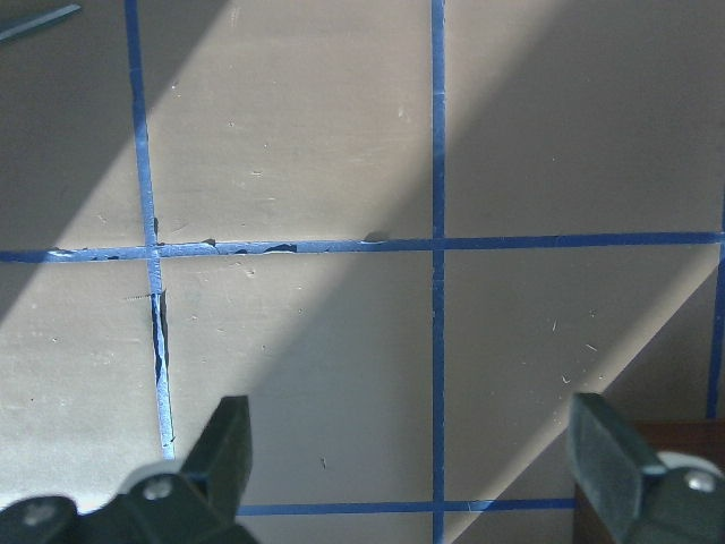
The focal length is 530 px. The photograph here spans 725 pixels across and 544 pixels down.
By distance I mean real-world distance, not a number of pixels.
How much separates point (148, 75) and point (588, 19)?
34.7 centimetres

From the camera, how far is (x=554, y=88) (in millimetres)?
419

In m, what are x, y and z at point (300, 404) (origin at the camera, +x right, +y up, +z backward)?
(-0.062, -0.115, -0.459)

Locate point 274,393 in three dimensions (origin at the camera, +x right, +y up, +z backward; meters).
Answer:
(-0.084, -0.106, -0.458)

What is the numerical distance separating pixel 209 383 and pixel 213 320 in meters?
0.057

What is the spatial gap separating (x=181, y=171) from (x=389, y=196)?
0.555 feet

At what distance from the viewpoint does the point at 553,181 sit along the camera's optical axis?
1.409ft

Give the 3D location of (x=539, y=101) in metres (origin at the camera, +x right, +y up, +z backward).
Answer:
(0.133, 0.135, -0.420)

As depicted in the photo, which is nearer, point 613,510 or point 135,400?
point 613,510

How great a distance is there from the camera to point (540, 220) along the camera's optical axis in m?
0.434

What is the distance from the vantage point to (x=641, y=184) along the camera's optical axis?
1.409 feet

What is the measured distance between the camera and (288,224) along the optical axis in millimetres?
435

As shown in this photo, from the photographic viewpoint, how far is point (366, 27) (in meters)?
0.412

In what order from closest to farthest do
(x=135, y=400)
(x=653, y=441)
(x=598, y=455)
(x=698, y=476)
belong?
(x=698, y=476) < (x=598, y=455) < (x=653, y=441) < (x=135, y=400)

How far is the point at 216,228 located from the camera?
0.436 meters

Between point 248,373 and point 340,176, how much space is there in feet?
0.607

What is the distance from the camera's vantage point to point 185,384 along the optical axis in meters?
0.456

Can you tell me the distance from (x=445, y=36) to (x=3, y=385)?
0.473m

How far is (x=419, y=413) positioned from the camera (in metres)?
0.460

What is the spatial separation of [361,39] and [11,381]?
0.413 m

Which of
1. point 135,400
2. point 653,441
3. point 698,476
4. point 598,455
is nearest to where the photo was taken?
point 698,476

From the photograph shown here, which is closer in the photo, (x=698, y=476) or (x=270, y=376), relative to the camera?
(x=698, y=476)

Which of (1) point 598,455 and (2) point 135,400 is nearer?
(1) point 598,455
